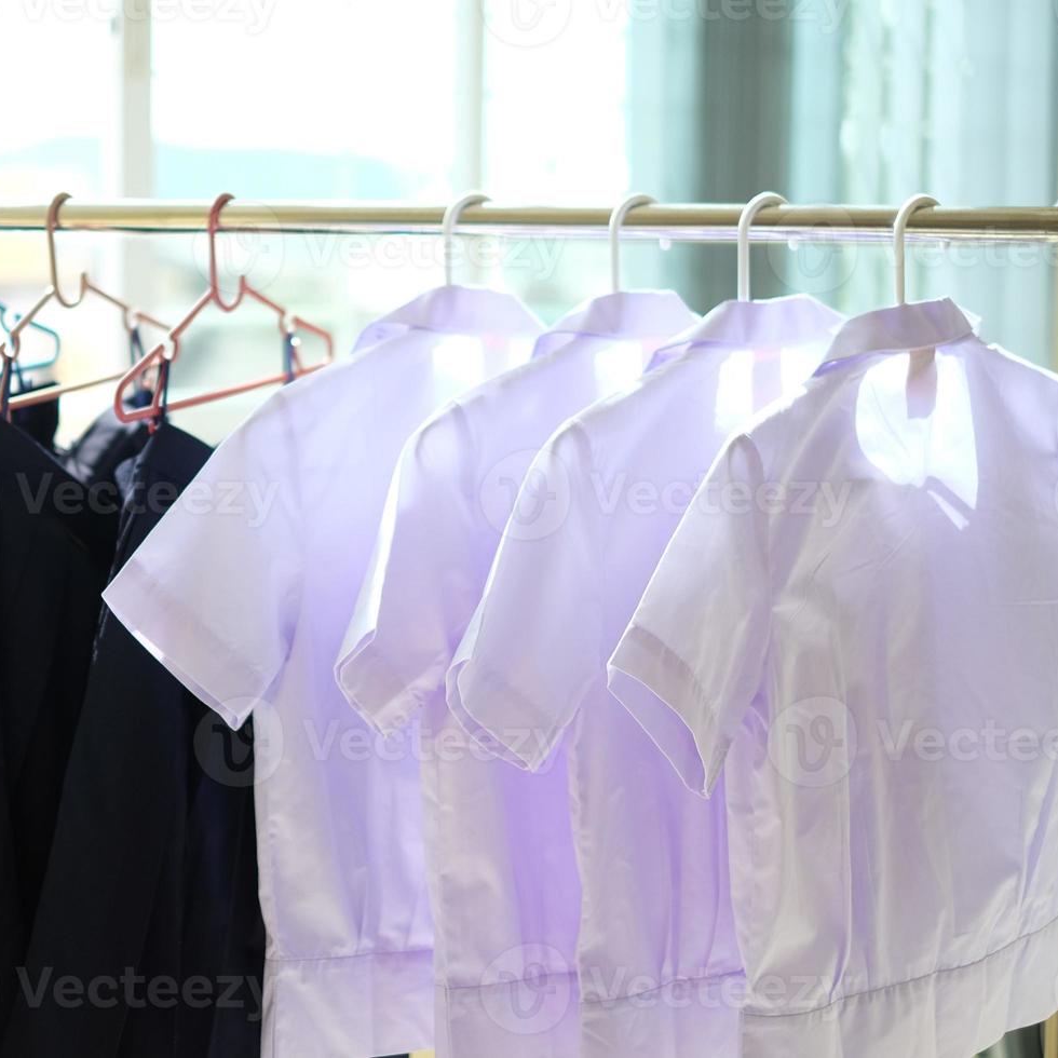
Looking through the camera, the shirt sleeve near (702, 624) is about 1.42 meters away.
The Euclidean distance from the shirt sleeve near (702, 624) to the pink plastic hanger near (174, 343) measures 0.46 meters.
The actual distance between the surface at (513, 622) and the white plastic hanger near (904, 240) is close to 0.37 meters.
Along the camera's viewing axis, the pink plastic hanger near (174, 343) is 1.63 meters out.
The image puts the surface at (749, 782) at a depth of 1.47 meters.
In this image, the depth of the surface at (513, 622) is roughly 1.45 meters.
Measured in 3D, the distance from the surface at (883, 501) to the surface at (749, 782) is 0.21 meters.
